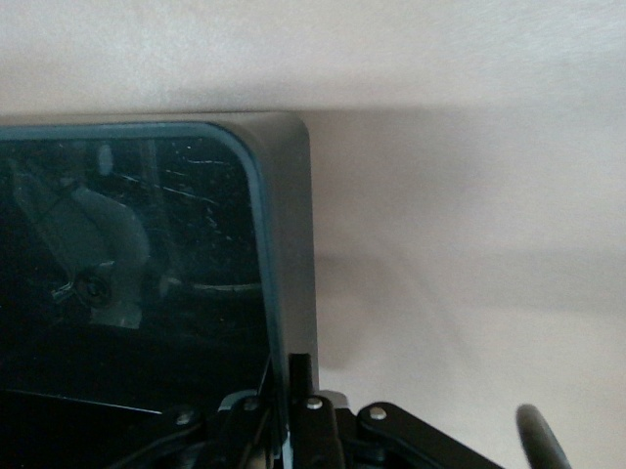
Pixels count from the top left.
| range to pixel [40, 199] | 24.9 centimetres |
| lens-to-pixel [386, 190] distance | 21.0 centimetres |
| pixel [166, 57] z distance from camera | 20.9 centimetres |
